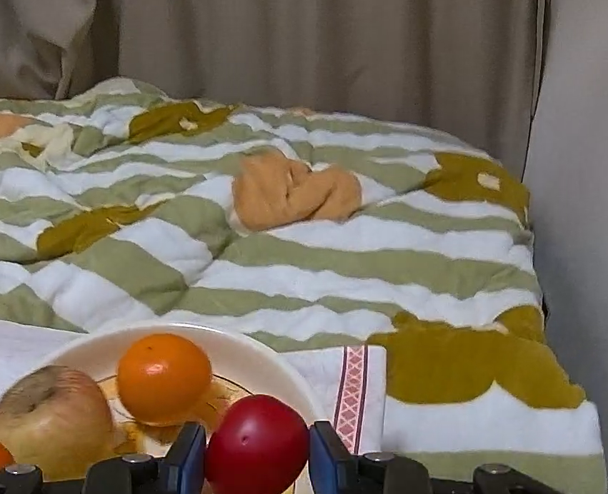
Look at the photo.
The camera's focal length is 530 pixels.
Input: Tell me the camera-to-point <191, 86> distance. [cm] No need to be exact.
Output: 144 cm
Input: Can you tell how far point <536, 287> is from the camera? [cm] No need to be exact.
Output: 73 cm
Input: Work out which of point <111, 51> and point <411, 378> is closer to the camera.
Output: point <411, 378>
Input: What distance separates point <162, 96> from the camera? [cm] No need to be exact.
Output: 136 cm
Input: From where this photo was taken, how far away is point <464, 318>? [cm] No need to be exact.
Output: 68 cm
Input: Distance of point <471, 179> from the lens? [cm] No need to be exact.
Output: 100 cm
